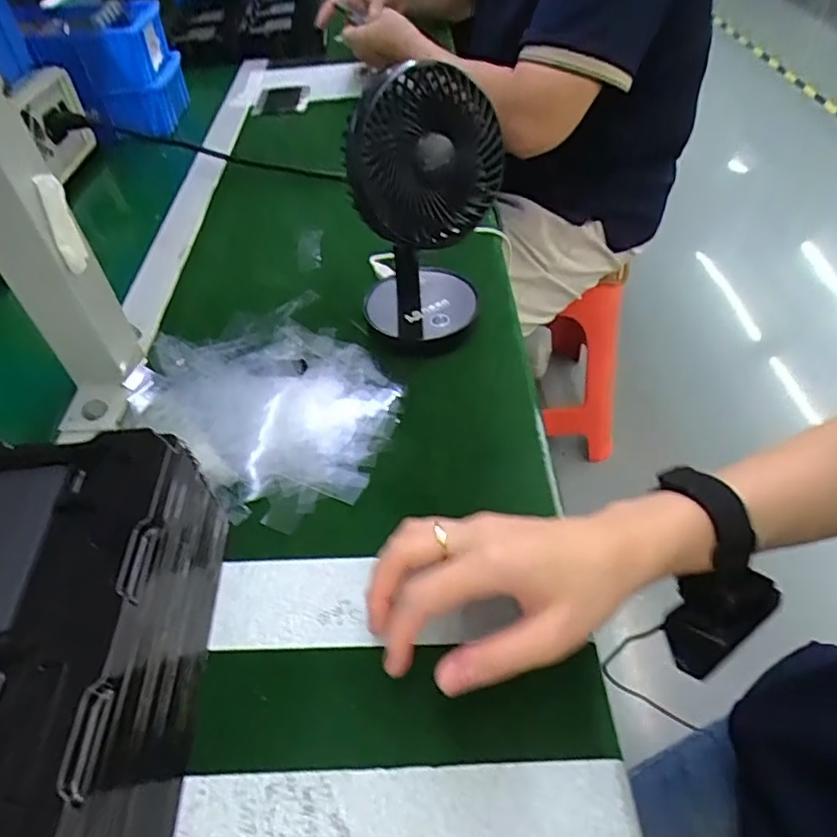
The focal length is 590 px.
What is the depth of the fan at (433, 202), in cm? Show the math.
Endpoints: (424, 62), (424, 347)
Physical size ≈ 19.3 cm
Apparent size = 347 − 62 = 285 px
Depth = focal length × physical size ÷ apparent size = 590 × 19.3 ÷ 285 = 40.0 cm
